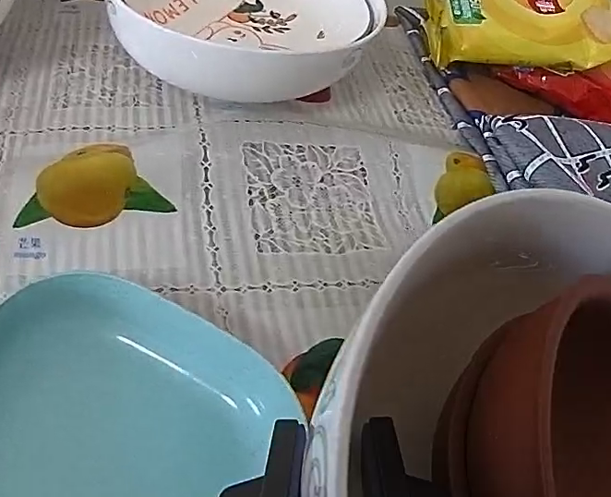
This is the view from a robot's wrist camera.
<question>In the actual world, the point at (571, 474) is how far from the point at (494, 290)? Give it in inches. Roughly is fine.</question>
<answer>2 in</answer>
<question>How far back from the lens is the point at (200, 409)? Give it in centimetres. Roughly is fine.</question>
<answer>23 cm</answer>
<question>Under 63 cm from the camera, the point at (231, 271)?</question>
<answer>yes</answer>
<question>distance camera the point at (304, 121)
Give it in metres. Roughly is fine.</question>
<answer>0.37 m</answer>
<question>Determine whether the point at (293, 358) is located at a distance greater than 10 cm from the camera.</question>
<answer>yes</answer>
